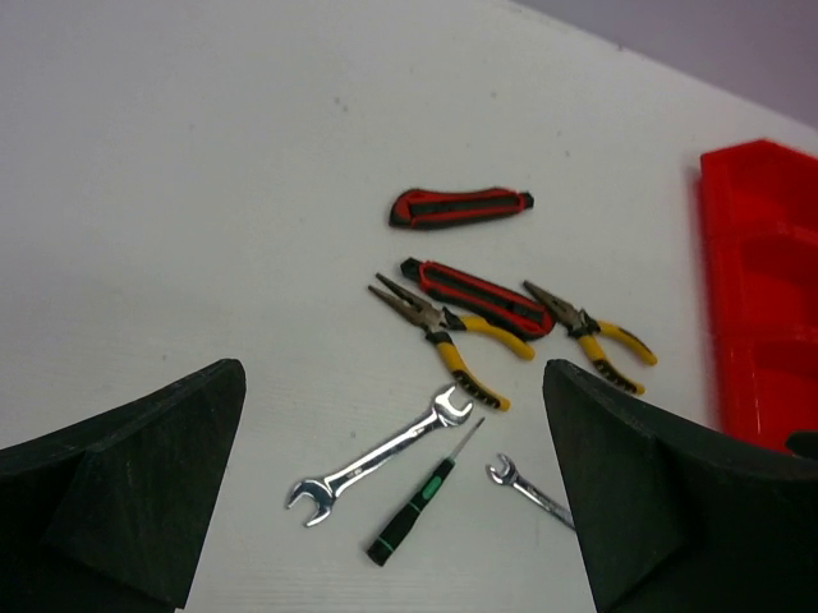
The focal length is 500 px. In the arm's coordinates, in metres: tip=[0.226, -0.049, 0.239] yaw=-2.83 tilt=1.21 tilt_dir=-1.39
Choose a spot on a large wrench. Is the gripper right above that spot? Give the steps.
Large wrench: pixel (441, 414)
Where the gripper would land: (296, 430)
Gap right in the picture ≈ 0.118 m
Gap up in the picture ≈ 0.015 m
Picture right, in the arm's axes = (cos(yaw), sin(yaw)) = (cos(-2.83), sin(-2.83)) = (-0.952, -0.307)
Picture up, in the arm's axes = (-sin(yaw), cos(yaw)) = (0.307, -0.952)
Move = gap right · picture right + gap up · picture up = 0.118 · (-0.952, -0.307) + 0.015 · (0.307, -0.952) = (-0.108, -0.051) m
Goal = tip + move = (0.226, -0.049) + (-0.108, -0.051) = (0.118, -0.100) m
Distance to move = √((-0.108)² + (-0.051)²) = 0.119 m
Lined up (within 0.02 m)? 0.119 ≥ 0.02, so no
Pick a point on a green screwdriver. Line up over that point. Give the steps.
Green screwdriver: pixel (393, 535)
Where the gripper would land: (296, 430)
Gap right in the picture ≈ 0.074 m
Gap up in the picture ≈ -0.076 m
Picture right, in the arm's axes = (cos(yaw), sin(yaw)) = (cos(-2.83), sin(-2.83)) = (-0.952, -0.307)
Picture up, in the arm's axes = (-sin(yaw), cos(yaw)) = (0.307, -0.952)
Move = gap right · picture right + gap up · picture up = 0.074 · (-0.952, -0.307) + (-0.076) · (0.307, -0.952) = (-0.094, 0.050) m
Goal = tip + move = (0.226, -0.049) + (-0.094, 0.050) = (0.132, 0.001) m
Distance to move = √((-0.094)² + 0.050²) = 0.106 m
Lined up already (within 0.02 m)? 0.106 ≥ 0.02, so no
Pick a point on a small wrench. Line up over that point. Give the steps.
Small wrench: pixel (506, 475)
Where the gripper would land: (296, 430)
Gap right in the picture ≈ 0.178 m
Gap up in the picture ≈ -0.034 m
Picture right, in the arm's axes = (cos(yaw), sin(yaw)) = (cos(-2.83), sin(-2.83)) = (-0.952, -0.307)
Picture up, in the arm's axes = (-sin(yaw), cos(yaw)) = (0.307, -0.952)
Move = gap right · picture right + gap up · picture up = 0.178 · (-0.952, -0.307) + (-0.034) · (0.307, -0.952) = (-0.180, -0.022) m
Goal = tip + move = (0.226, -0.049) + (-0.180, -0.022) = (0.046, -0.071) m
Distance to move = √((-0.180)² + (-0.022)²) = 0.181 m
Lined up already (within 0.02 m)? 0.181 ≥ 0.02, so no
